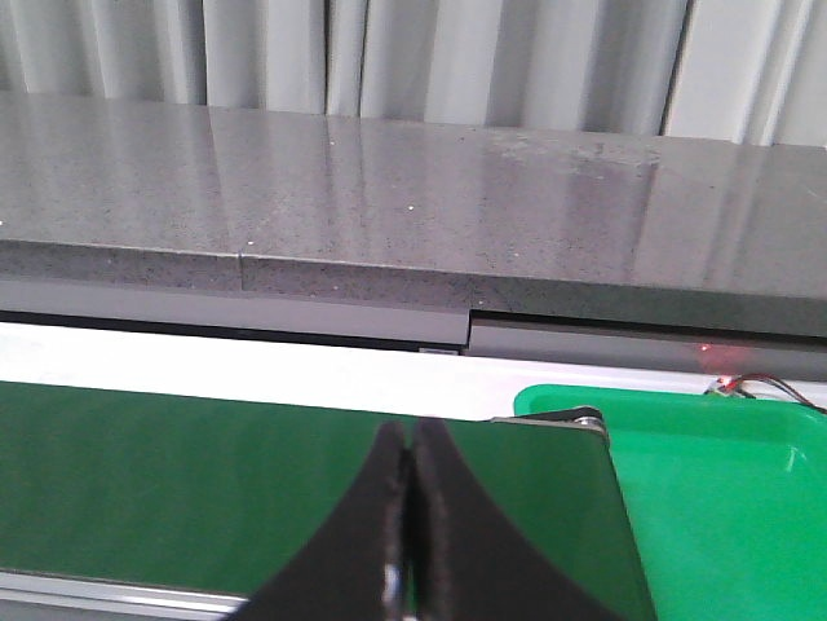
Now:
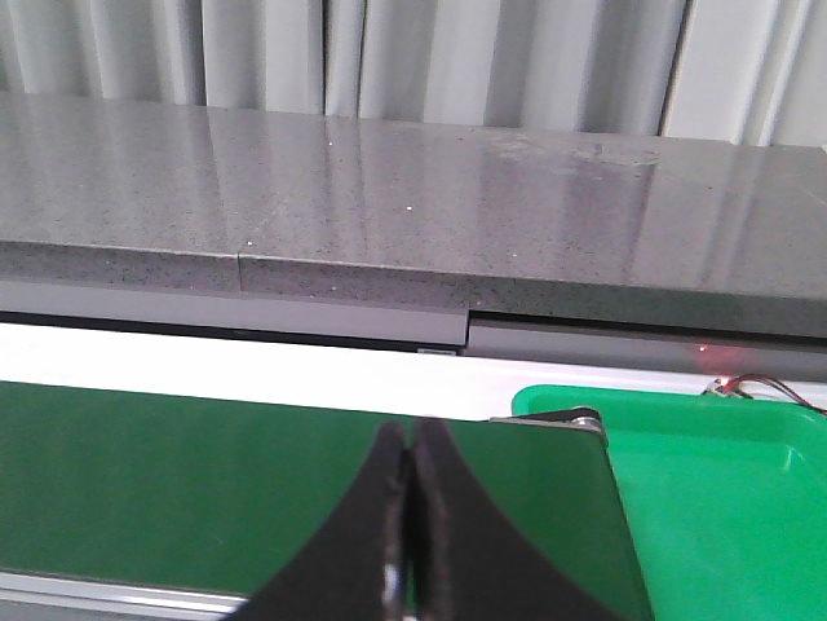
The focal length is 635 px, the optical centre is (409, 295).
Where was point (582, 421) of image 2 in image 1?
[584, 420]
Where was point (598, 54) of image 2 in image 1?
[600, 54]
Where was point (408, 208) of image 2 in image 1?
[410, 208]
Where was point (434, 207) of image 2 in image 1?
[436, 207]
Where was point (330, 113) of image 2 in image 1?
[331, 112]
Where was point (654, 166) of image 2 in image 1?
[656, 165]
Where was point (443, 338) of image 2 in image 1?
[445, 337]
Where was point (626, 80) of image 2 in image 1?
[627, 80]
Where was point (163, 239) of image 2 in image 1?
[164, 239]
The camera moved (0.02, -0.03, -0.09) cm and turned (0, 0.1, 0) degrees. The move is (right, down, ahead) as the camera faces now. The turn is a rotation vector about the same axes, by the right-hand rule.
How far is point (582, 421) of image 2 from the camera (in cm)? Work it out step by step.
In image 1: (584, 420)
Lens distortion: small
With the camera's turn undone = (584, 420) rotated by (0, -0.1, 0) degrees = (583, 420)
Disparity in x = 583 − 582 = 1 px, too small to triangulate
Depth ≈ 44.1 cm
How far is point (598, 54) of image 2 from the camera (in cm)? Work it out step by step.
In image 1: (600, 54)
Lens distortion: small
With the camera's turn undone = (600, 54) rotated by (0, -0.1, 0) degrees = (599, 54)
Disparity in x = 599 − 598 = 1 px, too small to triangulate
Depth ≈ 106.3 cm
